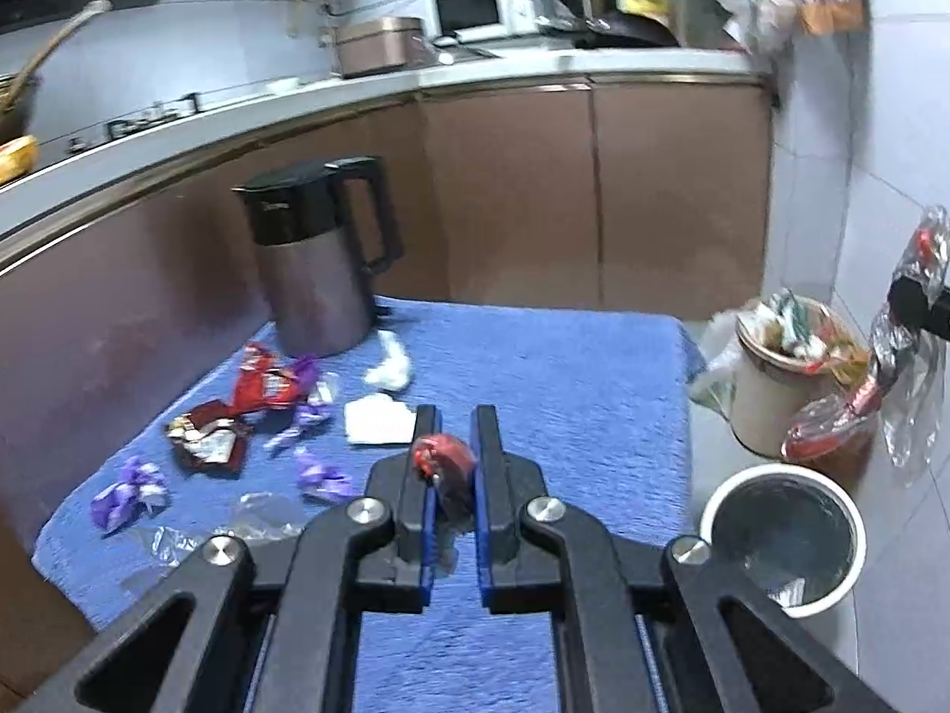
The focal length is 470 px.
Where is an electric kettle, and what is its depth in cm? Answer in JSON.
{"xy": [316, 274], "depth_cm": 57.3}
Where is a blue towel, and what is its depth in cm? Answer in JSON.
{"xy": [456, 686], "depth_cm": 21.9}
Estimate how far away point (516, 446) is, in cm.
41.8
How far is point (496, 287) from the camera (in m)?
1.38
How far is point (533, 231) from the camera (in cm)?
125.7
